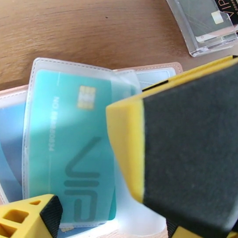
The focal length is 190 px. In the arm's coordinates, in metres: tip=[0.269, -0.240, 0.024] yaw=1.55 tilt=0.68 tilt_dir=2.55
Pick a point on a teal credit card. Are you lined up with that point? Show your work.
Teal credit card: pixel (70, 147)
Going straight down, the gripper lands at: (110, 192)
Gap right in the image ~ -0.023 m
Gap up in the image ~ 0.029 m
Image right, in the arm's axes = (cos(yaw), sin(yaw)) = (cos(1.55), sin(1.55)) = (0.021, 1.000)
Image up, in the arm's axes = (-sin(yaw), cos(yaw)) = (-1.000, 0.021)
Move = gap right * image right + gap up * image up = -0.023 * (0.021, 1.000) + 0.029 * (-1.000, 0.021) = (-0.029, -0.022) m
New position = tip + move = (0.269, -0.240) + (-0.029, -0.022) = (0.240, -0.262) m
Distance to move = sqrt((-0.029)**2 + (-0.022)**2) = 0.036 m
Lined up (within 0.02 m)? 0.036 >= 0.02, so no
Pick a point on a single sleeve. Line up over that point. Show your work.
Single sleeve: pixel (48, 66)
Going straight down, the gripper lands at: (110, 192)
Gap right in the image ~ -0.036 m
Gap up in the image ~ 0.071 m
Image right, in the arm's axes = (cos(yaw), sin(yaw)) = (cos(1.55), sin(1.55)) = (0.021, 1.000)
Image up, in the arm's axes = (-sin(yaw), cos(yaw)) = (-1.000, 0.021)
Move = gap right * image right + gap up * image up = -0.036 * (0.021, 1.000) + 0.071 * (-1.000, 0.021) = (-0.072, -0.035) m
New position = tip + move = (0.269, -0.240) + (-0.072, -0.035) = (0.197, -0.275) m
Distance to move = sqrt((-0.072)**2 + (-0.035)**2) = 0.080 m
Lined up before the move (within 0.02 m)? 0.080 >= 0.02, so no
